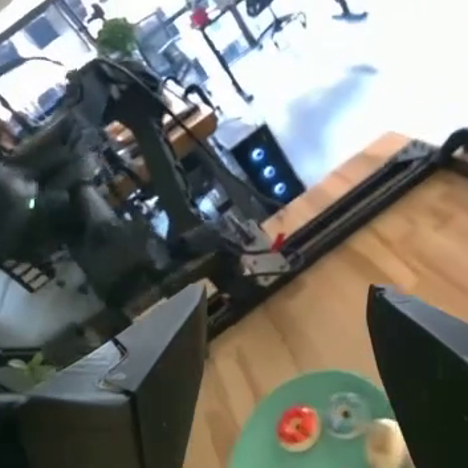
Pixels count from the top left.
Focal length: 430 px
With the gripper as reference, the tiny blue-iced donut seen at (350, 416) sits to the right.
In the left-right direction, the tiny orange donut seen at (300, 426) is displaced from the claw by 0.037 m right.
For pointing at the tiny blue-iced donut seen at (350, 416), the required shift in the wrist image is down.
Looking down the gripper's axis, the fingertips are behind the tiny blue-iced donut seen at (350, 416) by 0.249 m.
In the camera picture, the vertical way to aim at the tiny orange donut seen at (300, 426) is down.
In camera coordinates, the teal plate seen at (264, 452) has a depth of 0.475 m.
